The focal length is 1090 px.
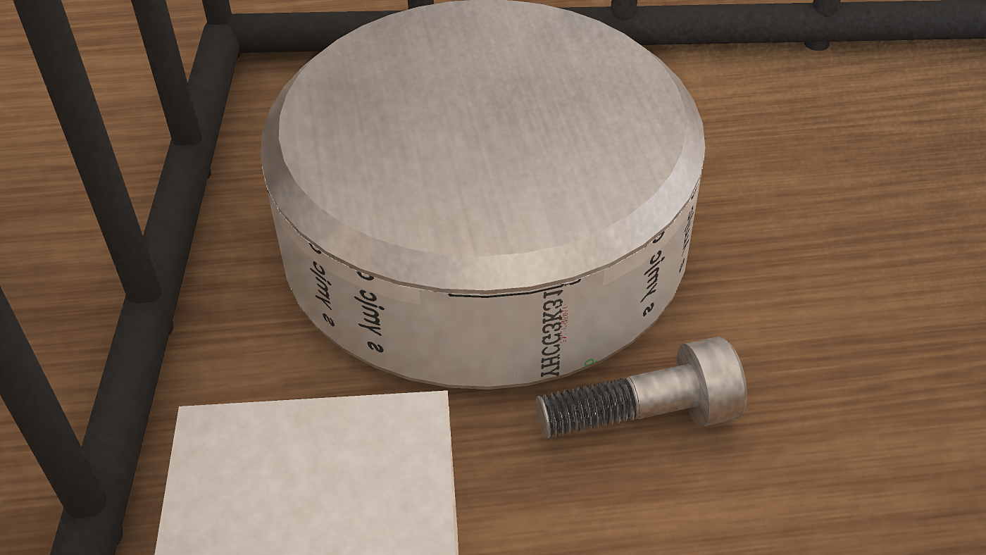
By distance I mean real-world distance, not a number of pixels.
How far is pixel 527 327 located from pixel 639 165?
0.036 m

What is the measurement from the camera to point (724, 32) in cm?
27.2

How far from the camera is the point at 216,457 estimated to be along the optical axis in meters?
0.150

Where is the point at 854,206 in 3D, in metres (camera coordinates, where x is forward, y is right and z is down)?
(0.238, 0.079, -0.016)

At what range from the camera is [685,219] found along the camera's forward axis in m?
0.198

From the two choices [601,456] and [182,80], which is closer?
[601,456]

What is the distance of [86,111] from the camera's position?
17.4 cm

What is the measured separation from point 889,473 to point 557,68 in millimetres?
98

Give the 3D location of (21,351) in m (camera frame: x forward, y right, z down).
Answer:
(0.147, -0.064, 0.010)

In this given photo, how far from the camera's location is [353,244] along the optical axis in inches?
7.28

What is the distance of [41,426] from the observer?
15.7 cm

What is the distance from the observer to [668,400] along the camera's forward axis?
191 millimetres

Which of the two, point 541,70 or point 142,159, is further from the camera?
point 142,159

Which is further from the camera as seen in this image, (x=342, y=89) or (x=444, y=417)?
(x=342, y=89)

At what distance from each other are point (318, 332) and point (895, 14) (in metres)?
0.165

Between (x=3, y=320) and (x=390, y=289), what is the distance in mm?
63

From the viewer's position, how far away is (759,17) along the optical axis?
27.1 cm
